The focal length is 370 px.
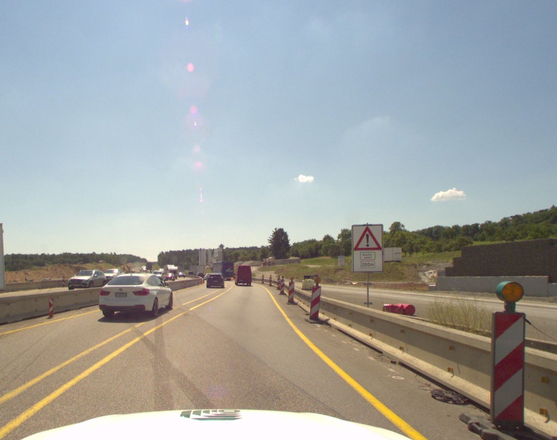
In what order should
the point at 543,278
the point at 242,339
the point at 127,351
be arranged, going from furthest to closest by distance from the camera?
the point at 543,278
the point at 242,339
the point at 127,351

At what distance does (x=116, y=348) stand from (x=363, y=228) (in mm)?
11587

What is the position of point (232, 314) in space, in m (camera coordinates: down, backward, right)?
(3.42, -13.16, -1.75)

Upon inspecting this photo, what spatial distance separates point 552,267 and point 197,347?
3547 cm

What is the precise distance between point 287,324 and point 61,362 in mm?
7266

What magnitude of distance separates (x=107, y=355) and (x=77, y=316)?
6483mm

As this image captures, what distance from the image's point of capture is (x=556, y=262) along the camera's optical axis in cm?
3383

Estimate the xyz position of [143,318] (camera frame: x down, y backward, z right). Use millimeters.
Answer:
(3028, -10725, -4264)

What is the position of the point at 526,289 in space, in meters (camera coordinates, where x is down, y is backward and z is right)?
(6.10, -35.37, 20.37)

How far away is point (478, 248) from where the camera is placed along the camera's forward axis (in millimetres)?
40124

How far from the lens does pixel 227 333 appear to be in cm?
873

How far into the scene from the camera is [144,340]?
24.5ft

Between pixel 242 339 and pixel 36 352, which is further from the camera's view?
pixel 242 339

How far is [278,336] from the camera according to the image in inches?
348

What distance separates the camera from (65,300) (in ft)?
42.2

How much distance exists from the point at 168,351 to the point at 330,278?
70.7m

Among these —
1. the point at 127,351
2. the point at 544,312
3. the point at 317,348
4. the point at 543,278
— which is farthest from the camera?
the point at 543,278

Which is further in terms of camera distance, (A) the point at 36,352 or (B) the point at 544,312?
(B) the point at 544,312

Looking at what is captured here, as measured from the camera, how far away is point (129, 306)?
9894mm

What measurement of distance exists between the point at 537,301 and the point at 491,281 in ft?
24.1

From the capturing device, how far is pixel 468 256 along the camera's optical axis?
1619 inches

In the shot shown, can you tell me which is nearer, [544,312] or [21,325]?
[21,325]

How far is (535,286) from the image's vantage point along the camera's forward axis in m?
34.7
